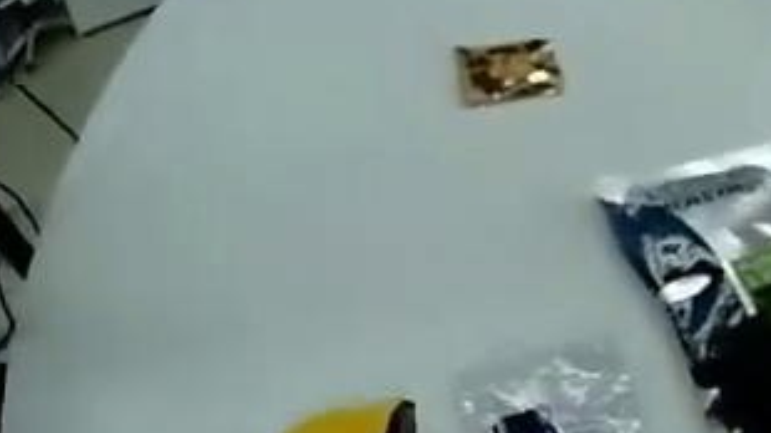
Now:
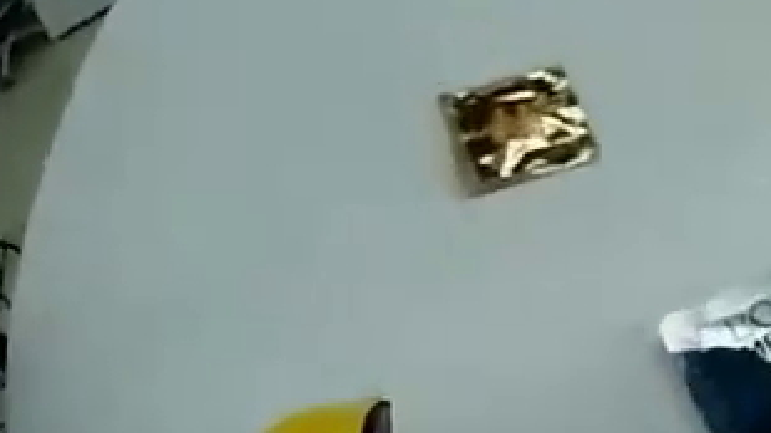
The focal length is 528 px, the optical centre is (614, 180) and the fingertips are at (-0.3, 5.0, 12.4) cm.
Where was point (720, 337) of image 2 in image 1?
[640, 199]
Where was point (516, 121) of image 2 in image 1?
[509, 66]
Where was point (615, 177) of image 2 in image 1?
[578, 103]
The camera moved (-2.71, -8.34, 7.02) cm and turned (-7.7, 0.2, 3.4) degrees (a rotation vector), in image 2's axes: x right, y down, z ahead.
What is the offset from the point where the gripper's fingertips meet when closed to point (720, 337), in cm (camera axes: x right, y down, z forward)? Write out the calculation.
Same point in image 1: (640, 199)
Lens distortion: small
With the camera's turn undone = (640, 199) rotated by (7.7, -0.2, -3.4) degrees = (637, 126)
Parallax in y = 126 - 337 = -211 px
Pixels from centre = 126 - 180 = -54 px
Depth = (focal length * move down - pixels from centre * move ahead) / parallax = (528 * (-8.34) - (-54) * 7.02) / (-211) = (-4403.52 - (-379.08)) / (-211) = -4024.44 / (-211) = 19.1 cm
Right of the camera ~ 4.0 cm
Down from the camera ~ 5.9 cm
Offset = (right, down, depth) - fingertips = (4.0, 5.9, 19.1) - (-0.3, 5.0, 12.4) = (4.3, 0.9, 6.7) cm
If I closed now, would that point be between the fingertips? no
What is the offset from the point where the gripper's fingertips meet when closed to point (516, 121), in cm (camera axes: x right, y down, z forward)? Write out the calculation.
Same point in image 1: (509, 66)
Lens distortion: small
With the camera's turn undone = (509, 66) rotated by (7.7, -0.2, -3.4) degrees = (494, -4)
Parallax in y = -4 - 121 = -125 px
Pixels from centre = -4 - 180 = -184 px
Depth = (focal length * move down - pixels from centre * move ahead) / parallax = (528 * (-8.34) - (-184) * 7.02) / (-125) = (-4403.52 - (-1291.68)) / (-125) = -3111.84 / (-125) = 24.9 cm
Right of the camera = (x - centre x) * depth / focal length = (516 - 614) * 24.9 / 528 = -4.6 cm
Down from the camera = (y - centre y) * depth / focal length = (121 - 180) * 24.9 / 528 = -2.8 cm
Offset = (right, down, depth) - fingertips = (-4.6, -2.8, 24.9) - (-0.3, 5.0, 12.4) = (-4.3, -7.8, 12.5) cm
If I closed now, would that point be between the fingertips? no
